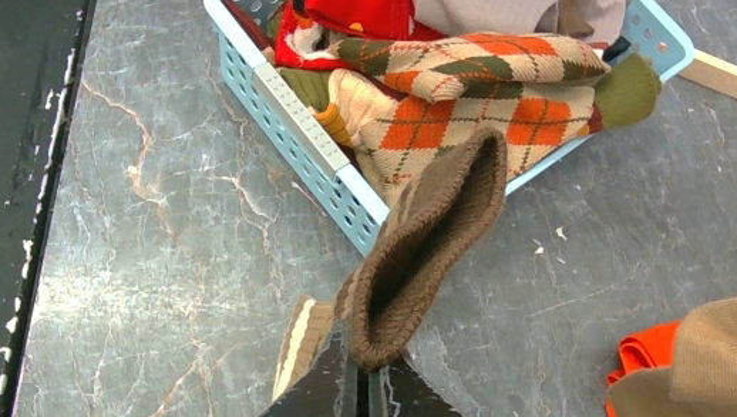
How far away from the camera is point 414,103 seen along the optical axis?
0.363 m

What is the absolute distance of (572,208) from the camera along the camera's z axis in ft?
1.553

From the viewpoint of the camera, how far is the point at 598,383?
1.356ft

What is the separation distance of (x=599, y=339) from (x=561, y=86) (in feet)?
0.591

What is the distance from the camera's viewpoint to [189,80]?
17.53 inches

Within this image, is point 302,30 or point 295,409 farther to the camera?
point 302,30

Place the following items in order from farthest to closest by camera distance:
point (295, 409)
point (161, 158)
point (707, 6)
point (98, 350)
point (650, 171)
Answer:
point (707, 6) → point (650, 171) → point (161, 158) → point (98, 350) → point (295, 409)

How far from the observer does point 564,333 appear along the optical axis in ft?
1.393

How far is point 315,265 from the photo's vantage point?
0.405 m

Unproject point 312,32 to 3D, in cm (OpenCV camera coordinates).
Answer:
(-3.6, -11.2, 40.3)

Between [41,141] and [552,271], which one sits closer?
[41,141]

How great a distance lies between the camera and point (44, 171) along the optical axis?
0.391 metres

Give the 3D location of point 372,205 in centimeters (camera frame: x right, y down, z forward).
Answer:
(0.2, -0.1, 33.9)

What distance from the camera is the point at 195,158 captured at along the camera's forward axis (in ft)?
1.375

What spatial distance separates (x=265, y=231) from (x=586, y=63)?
22.4 centimetres

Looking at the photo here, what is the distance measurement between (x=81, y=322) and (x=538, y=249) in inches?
12.20

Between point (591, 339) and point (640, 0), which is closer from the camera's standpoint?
point (591, 339)

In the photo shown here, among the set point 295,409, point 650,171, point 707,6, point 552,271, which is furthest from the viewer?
point 707,6

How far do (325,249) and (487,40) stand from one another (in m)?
0.165

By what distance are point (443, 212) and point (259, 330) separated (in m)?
0.274

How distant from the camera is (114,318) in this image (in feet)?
1.184

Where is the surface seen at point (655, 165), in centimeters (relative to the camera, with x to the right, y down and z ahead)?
(23.8, -3.5, 51.3)

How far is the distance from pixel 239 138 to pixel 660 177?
0.340 metres
